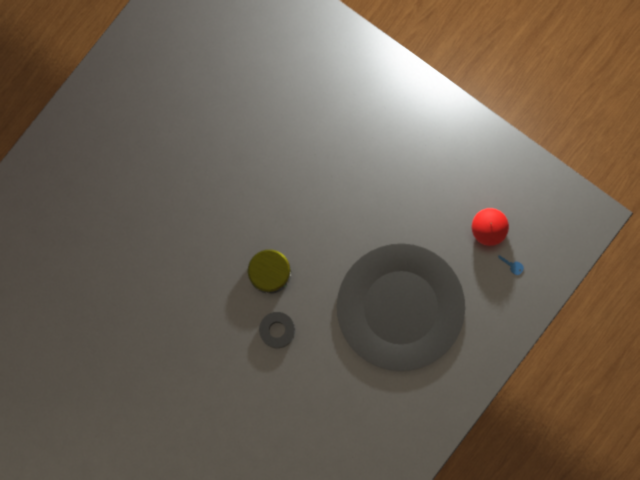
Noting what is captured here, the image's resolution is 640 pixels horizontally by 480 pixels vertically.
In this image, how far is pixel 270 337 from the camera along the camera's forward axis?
363.8 cm

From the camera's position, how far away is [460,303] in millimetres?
3634

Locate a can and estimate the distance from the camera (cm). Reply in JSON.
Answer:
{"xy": [269, 271], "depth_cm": 364.4}

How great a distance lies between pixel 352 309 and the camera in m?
3.647

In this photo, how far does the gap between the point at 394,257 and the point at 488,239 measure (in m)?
0.192

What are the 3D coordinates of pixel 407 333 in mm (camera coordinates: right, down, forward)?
(173, 184, 3640)

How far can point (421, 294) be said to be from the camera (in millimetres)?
3652

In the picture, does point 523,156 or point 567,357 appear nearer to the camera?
point 523,156

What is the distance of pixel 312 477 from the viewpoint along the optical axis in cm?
360.6

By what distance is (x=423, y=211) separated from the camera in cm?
368.3

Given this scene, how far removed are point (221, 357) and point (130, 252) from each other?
28.2cm

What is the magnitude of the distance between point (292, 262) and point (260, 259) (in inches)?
2.77

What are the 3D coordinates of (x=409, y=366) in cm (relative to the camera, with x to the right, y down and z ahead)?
(17.6, 24.8, 361.8)

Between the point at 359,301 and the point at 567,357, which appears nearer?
the point at 359,301

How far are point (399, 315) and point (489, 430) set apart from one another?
33.20 inches

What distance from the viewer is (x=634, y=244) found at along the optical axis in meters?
4.450

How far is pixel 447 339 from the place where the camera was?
362.4cm
